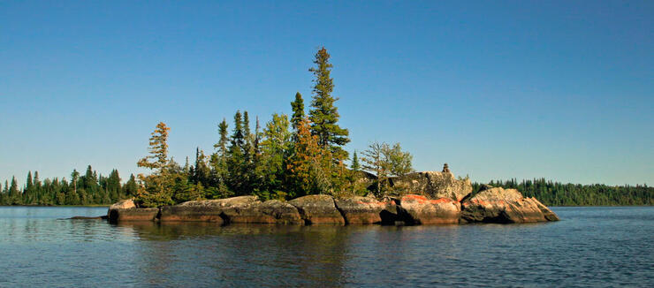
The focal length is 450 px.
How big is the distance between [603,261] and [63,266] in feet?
94.5

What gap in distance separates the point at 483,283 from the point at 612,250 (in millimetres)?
17071

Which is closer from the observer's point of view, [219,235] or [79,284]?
[79,284]

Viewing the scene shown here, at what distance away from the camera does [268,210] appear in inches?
2223

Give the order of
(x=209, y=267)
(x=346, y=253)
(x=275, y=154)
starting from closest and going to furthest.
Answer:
1. (x=209, y=267)
2. (x=346, y=253)
3. (x=275, y=154)

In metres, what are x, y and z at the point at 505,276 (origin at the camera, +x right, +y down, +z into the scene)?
(8.10, 5.98, 20.53)

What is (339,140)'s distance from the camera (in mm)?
74250

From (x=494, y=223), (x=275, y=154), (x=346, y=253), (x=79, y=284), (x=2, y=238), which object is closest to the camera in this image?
(x=79, y=284)

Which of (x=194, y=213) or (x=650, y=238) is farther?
(x=194, y=213)

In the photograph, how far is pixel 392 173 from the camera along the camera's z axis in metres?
65.1

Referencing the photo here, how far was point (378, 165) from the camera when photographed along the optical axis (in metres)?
63.1

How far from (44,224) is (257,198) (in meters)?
26.2

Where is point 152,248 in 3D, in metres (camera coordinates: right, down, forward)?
(-11.51, 6.91, 29.92)

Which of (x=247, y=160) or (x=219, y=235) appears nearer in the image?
(x=219, y=235)

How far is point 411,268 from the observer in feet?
72.9

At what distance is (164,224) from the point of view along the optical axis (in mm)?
55656

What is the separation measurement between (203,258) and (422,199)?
35.0 metres

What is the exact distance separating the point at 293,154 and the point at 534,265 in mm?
49655

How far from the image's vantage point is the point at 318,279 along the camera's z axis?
19500 mm

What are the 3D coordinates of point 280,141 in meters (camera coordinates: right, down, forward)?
(-7.59, -0.36, 74.19)

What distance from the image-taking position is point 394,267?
22453 mm

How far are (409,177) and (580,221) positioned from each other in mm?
27042

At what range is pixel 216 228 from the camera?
48844mm
